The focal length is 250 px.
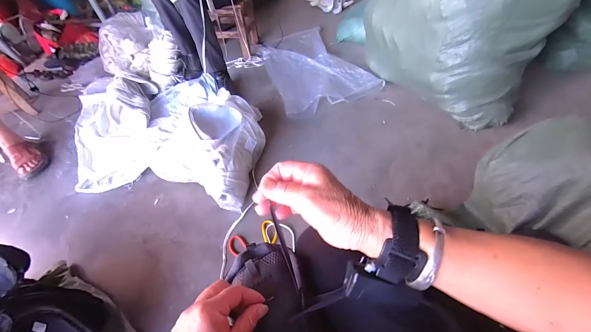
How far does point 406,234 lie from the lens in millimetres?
215

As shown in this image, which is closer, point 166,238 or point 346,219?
point 346,219

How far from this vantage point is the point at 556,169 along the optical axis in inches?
26.36

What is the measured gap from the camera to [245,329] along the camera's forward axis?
0.271 meters

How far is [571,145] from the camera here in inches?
25.93

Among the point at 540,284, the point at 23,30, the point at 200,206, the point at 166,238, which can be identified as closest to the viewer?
the point at 540,284

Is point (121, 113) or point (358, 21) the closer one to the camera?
point (121, 113)

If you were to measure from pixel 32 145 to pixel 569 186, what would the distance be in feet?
6.823

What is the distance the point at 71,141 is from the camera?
126.5 centimetres

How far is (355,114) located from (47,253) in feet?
4.414

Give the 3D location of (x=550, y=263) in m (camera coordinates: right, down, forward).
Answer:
(0.190, 0.073, 0.187)

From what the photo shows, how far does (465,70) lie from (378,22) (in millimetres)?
417

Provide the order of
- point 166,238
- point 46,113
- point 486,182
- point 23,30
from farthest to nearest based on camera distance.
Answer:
point 23,30
point 46,113
point 166,238
point 486,182

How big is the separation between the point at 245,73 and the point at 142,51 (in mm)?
658

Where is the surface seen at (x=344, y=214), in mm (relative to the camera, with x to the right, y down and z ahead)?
(44, 44, 224)

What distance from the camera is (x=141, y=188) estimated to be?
1.023 metres

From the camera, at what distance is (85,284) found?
0.771 meters

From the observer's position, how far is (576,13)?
1.211 meters

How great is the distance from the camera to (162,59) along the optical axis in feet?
4.747

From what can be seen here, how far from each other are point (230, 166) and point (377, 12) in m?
0.915

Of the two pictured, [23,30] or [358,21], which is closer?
[358,21]

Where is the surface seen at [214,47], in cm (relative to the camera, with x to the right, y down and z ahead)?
(-40.7, -59.6, 126.5)

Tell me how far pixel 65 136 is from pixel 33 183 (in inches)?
12.05
